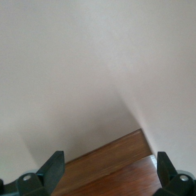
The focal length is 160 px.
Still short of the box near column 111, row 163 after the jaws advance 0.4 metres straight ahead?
no
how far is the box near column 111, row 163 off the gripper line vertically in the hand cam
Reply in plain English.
Offset is 0.120 metres down.
